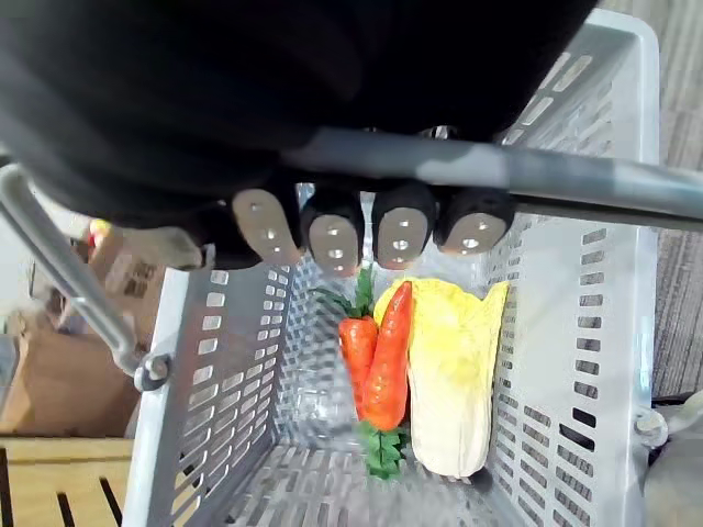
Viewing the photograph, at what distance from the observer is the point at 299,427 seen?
12.94 inches

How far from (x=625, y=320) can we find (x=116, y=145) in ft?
0.703

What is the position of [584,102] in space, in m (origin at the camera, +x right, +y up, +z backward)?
(0.156, 0.112, -0.212)

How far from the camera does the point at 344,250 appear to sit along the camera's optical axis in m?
0.084

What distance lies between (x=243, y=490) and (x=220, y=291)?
0.523 ft

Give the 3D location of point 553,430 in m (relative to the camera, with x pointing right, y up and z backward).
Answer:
(0.136, -0.100, -0.213)

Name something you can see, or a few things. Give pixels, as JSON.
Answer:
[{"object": "basket", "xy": [220, 372]}]

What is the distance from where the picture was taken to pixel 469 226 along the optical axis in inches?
3.03

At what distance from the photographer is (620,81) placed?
0.184 metres

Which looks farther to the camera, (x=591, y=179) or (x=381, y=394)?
(x=381, y=394)

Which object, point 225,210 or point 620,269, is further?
point 620,269

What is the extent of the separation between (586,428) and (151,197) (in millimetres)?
232

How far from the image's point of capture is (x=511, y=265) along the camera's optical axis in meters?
0.267

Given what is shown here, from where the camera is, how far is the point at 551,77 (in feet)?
0.700

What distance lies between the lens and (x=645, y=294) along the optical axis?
0.159 metres

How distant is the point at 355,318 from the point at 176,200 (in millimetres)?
276

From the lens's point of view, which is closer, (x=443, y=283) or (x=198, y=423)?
(x=198, y=423)

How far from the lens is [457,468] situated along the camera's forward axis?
286 millimetres
